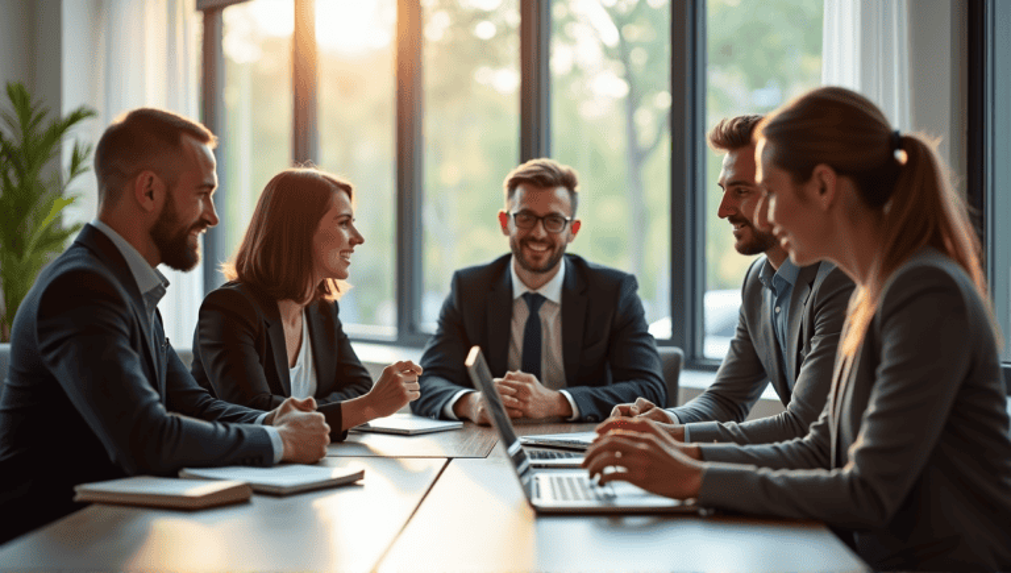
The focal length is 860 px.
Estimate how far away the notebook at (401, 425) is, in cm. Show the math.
Opposite edges: (354, 427), (462, 426)
Real span ≈ 29.5 cm
Span in pixels = √((462 - 354)² + (427 - 426)²) = 108 px
Depth = focal length × real span / span in pixels = 860 × 29.5 / 108 = 234.9 cm
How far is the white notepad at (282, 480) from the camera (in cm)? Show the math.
Opposite edges: (179, 476), (364, 476)
Real span ≈ 34.0 cm
Span in pixels = 364 - 179 = 185 px
Depth = focal length × real span / span in pixels = 860 × 34.0 / 185 = 158.1 cm
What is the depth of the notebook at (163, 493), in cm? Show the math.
Opposite edges: (74, 489), (250, 498)
Real span ≈ 29.0 cm
Span in pixels = √((250 - 74)² + (498 - 489)²) = 176 px
Depth = focal length × real span / span in pixels = 860 × 29.0 / 176 = 141.7 cm
